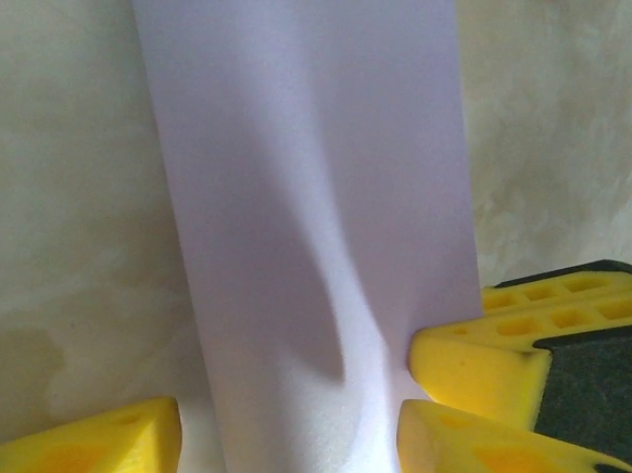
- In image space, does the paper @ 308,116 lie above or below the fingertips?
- Above.
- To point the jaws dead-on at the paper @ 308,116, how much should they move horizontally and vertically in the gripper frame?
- Right by 0.4 cm, up by 5.9 cm.
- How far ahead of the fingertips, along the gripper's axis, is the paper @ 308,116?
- About 3.6 cm.
